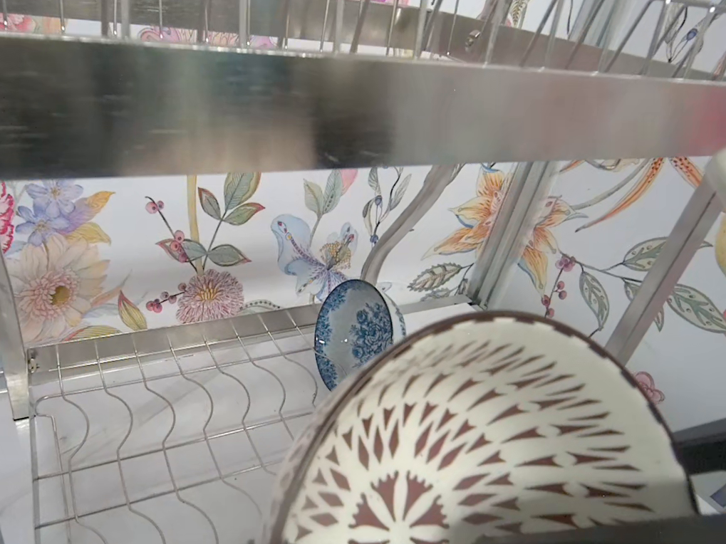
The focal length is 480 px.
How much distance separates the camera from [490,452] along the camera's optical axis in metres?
0.144

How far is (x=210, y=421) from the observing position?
16.67 inches

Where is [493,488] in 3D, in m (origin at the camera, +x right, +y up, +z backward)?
(0.036, -0.059, -0.146)

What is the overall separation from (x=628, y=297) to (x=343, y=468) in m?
0.663

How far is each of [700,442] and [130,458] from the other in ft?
1.237

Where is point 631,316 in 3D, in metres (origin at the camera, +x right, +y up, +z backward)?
(0.167, -0.029, -0.349)

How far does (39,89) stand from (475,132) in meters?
0.138

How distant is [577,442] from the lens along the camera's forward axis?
0.139 metres

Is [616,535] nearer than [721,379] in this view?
Yes

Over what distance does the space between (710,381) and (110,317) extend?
2.304 ft

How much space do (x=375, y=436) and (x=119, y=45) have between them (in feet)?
0.373

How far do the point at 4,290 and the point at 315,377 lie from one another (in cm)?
30.4

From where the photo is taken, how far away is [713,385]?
0.639 m

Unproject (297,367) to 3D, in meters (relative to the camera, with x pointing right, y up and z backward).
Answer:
(-0.075, -0.098, -0.516)

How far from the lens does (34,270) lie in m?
0.445

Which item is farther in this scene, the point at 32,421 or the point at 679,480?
the point at 32,421

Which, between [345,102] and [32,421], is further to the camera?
[32,421]

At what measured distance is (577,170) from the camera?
743mm

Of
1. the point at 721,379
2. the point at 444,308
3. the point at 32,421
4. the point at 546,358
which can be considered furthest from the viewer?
the point at 444,308

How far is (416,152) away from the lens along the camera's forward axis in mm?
169

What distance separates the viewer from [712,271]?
632 millimetres

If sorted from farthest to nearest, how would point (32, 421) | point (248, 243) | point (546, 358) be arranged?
point (248, 243), point (32, 421), point (546, 358)

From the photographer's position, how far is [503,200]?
0.803m
